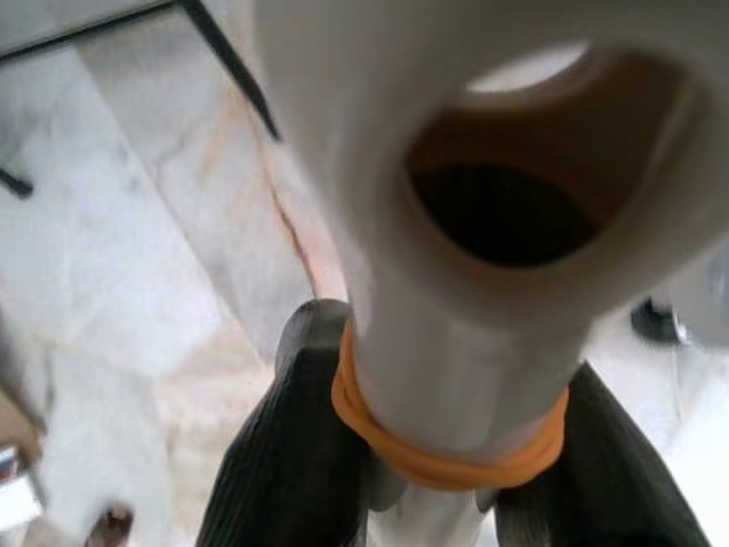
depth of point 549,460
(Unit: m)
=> In camera coordinates, point 549,460 has a depth of 0.064 m.
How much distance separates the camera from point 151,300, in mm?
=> From the lens, point 151,300 is about 835 mm away.
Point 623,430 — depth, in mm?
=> Point 623,430 appears at a camera distance of 68 mm.
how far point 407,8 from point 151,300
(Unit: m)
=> The 3D distance between point 407,8 and point 151,300 comes to 0.839 m.
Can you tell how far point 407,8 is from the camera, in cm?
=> From where the picture was taken, point 407,8 is about 6.5 cm away.
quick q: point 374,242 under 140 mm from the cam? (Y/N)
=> Y.
